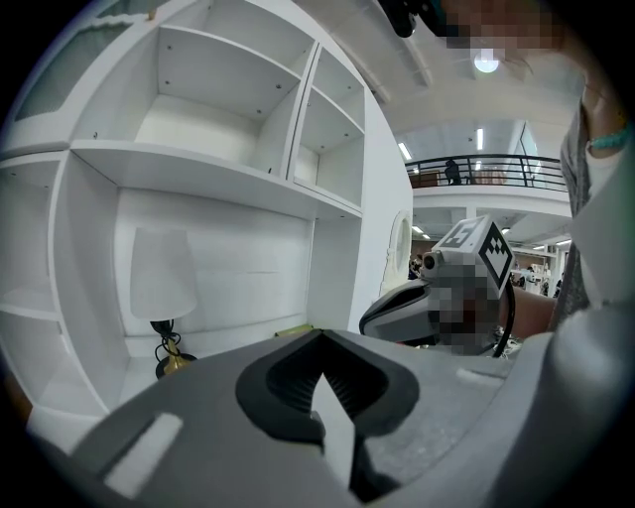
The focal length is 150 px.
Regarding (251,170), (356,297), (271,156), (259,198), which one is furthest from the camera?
(356,297)

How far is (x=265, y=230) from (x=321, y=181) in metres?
0.317

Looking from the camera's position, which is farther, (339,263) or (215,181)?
(339,263)

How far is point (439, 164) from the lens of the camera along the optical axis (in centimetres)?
276.1

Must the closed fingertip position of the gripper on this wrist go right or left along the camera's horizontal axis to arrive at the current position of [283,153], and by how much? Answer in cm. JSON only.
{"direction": "left", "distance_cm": 8.0}

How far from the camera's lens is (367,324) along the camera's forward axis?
5.59 inches

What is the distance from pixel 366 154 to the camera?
45.2cm

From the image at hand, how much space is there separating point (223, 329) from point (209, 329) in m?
0.046

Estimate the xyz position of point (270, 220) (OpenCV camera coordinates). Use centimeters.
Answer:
(-17.4, -13.3, 52.0)

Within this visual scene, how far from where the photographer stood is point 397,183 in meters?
1.293

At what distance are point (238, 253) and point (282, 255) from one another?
167 mm

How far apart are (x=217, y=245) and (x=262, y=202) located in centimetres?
19.1

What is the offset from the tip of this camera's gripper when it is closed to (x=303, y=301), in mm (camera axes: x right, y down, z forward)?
(-78, 147, 554)

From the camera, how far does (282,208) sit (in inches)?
18.61

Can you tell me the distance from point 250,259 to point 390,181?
1.300m

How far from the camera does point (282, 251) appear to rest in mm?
570

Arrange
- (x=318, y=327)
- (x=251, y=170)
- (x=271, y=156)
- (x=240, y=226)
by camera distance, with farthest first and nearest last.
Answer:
1. (x=318, y=327)
2. (x=240, y=226)
3. (x=271, y=156)
4. (x=251, y=170)

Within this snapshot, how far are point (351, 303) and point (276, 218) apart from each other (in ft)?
1.330

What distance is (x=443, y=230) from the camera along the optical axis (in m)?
4.273

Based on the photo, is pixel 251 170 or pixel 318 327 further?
pixel 318 327

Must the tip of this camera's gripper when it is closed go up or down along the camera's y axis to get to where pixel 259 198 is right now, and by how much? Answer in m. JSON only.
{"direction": "up", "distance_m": 0.211}

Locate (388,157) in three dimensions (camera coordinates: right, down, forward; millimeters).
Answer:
(626, -897, 1121)

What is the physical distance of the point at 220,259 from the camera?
422 mm

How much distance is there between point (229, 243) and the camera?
43.5 cm

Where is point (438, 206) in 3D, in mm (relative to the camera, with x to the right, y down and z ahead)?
(2646, -1119, 2703)

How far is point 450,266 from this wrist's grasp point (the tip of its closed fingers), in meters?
0.155
